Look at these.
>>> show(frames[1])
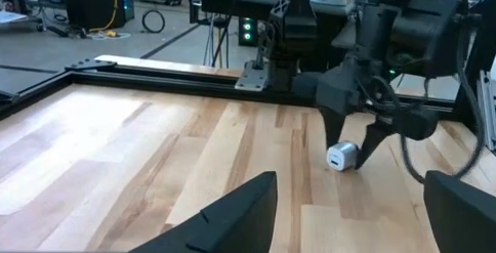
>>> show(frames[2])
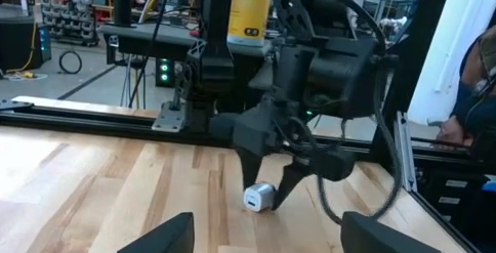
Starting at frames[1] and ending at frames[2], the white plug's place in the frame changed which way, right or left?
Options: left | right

left

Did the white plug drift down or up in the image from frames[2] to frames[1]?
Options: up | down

up

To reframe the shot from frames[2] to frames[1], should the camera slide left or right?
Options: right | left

left

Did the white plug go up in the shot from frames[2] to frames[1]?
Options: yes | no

yes

